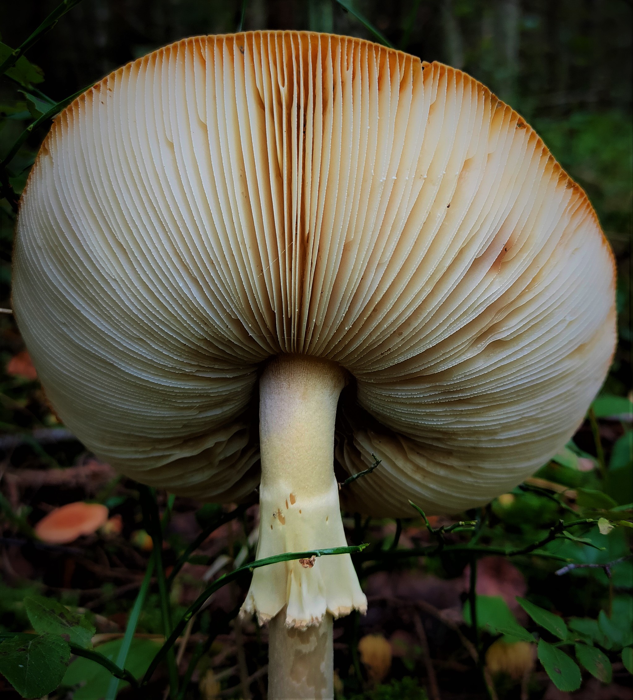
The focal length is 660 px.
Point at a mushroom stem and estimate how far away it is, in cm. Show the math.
Pixel: (301, 505)
Endpoints: (298, 357), (307, 696)
Span in pixels = √((307 - 298)² + (696 - 357)²) = 339 px
True span ≈ 7.2 cm
Distance from the camera = focal length · true span / span in pixels = 660 · 7.2 / 339 = 14.0 cm
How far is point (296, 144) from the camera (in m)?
0.110
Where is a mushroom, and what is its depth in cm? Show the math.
Pixel: (70, 522)
Endpoints: (35, 533), (107, 510)
Span in pixels = √((107 - 35)² + (533 - 510)²) = 76 px
True span ≈ 2.4 cm
Distance from the camera = focal length · true span / span in pixels = 660 · 2.4 / 76 = 20.8 cm
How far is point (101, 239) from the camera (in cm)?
11.8
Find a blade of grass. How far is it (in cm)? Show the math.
Pixel: (229, 579)
Endpoints: (141, 682), (363, 544)
Span in pixels = √((363 - 141)² + (682 - 544)²) = 261 px
True span ≈ 5.1 cm
Distance from the camera = focal length · true span / span in pixels = 660 · 5.1 / 261 = 12.9 cm
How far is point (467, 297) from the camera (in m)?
0.122
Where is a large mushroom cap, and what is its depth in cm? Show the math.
Pixel: (312, 267)
Endpoints: (22, 217), (614, 322)
Span in pixels = √((614 - 22)² + (322 - 217)²) = 601 px
True span ≈ 11.0 cm
Distance from the camera = focal length · true span / span in pixels = 660 · 11.0 / 601 = 12.1 cm
